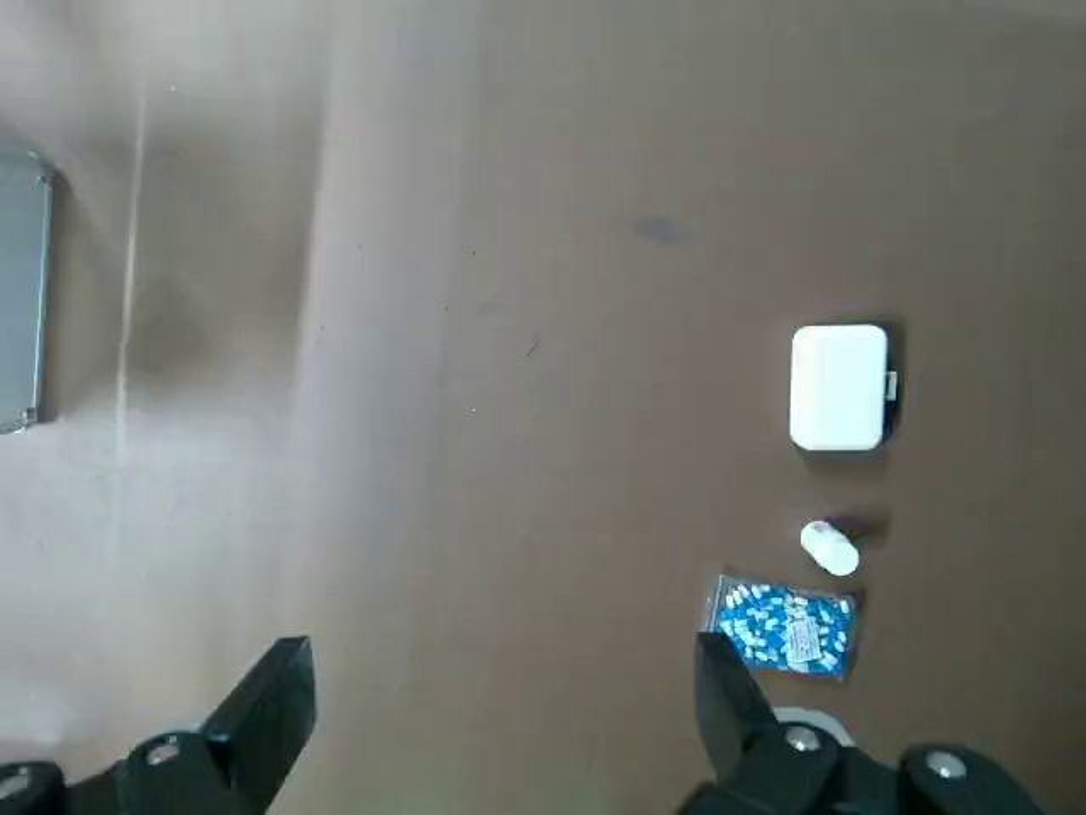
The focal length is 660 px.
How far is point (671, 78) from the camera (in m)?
0.558
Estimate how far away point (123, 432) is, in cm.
62.0
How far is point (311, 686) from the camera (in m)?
0.145
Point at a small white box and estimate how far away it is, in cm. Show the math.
Location: (839, 360)
Endpoints: (839, 325), (839, 450)
Size in the image = 450 − 325 = 125 px
Actual size ≈ 10.8 cm
Distance from the camera = focal length × actual size ÷ size in the image = 660 × 10.8 ÷ 125 = 57.0 cm
